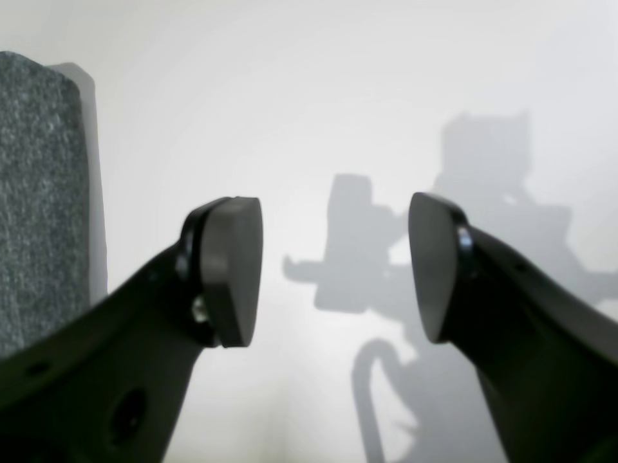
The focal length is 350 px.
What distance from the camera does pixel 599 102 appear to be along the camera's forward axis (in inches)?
7.03

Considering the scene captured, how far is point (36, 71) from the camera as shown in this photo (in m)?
0.234

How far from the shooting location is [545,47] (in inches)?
7.29

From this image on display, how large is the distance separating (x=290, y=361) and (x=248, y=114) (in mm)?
156

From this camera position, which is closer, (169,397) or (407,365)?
(169,397)

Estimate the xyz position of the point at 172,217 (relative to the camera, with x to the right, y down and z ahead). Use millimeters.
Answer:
(-88, -9, 236)

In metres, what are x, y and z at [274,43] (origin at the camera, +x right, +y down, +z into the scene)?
(-0.021, -0.117, 0.222)

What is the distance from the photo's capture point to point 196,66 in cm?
23.3

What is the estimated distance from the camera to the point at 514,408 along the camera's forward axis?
0.212ft

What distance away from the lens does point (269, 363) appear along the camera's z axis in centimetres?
22.3

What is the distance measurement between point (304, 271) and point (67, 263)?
0.495 feet

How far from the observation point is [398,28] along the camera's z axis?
0.205 metres

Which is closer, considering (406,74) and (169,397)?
(169,397)

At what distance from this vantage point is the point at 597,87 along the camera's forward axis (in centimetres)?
17.9

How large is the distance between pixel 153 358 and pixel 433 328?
64 millimetres

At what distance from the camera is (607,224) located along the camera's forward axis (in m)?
0.177

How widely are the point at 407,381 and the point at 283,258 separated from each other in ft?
0.339

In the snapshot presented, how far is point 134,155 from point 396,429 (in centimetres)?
23.9

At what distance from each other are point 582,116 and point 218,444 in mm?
292

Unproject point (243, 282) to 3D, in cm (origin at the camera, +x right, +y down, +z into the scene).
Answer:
(-1.6, 1.3, 8.9)
